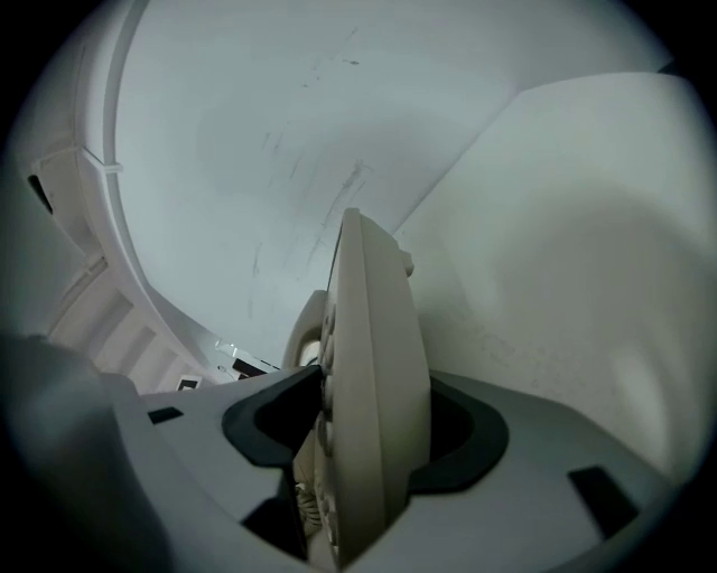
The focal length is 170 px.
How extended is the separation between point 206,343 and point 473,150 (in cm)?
525.6

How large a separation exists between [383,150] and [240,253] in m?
0.508

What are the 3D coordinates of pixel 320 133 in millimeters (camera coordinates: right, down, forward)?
(-76, -288, 254)

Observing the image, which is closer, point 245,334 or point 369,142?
point 369,142

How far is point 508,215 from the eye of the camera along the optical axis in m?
0.122

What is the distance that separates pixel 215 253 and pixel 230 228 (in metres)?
0.165

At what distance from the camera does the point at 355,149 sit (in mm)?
267

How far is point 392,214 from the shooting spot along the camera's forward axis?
0.339 meters

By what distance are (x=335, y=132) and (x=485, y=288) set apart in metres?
0.348

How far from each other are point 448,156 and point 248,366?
10.181ft

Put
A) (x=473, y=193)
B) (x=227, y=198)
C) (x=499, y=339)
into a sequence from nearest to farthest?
(x=499, y=339), (x=473, y=193), (x=227, y=198)

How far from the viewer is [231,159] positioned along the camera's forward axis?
11.45 inches

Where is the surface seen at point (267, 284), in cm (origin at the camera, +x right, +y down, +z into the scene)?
(-33.2, -0.1, 55.5)

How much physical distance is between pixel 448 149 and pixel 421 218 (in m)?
0.144

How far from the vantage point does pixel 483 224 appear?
0.148m

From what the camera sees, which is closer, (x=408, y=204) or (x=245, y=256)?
(x=408, y=204)

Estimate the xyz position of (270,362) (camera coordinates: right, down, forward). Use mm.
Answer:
(-691, 591, 1142)

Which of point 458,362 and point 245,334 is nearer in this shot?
point 458,362

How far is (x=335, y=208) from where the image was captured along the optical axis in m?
0.351

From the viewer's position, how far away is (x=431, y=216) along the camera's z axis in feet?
0.814

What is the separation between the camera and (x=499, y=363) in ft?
0.279

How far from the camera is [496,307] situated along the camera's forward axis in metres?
0.105

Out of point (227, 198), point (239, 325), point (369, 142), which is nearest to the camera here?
point (369, 142)
